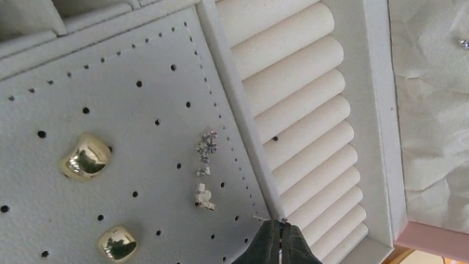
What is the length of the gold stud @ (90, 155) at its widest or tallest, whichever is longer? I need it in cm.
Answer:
1.2 cm.
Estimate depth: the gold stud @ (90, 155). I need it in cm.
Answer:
9.6 cm.
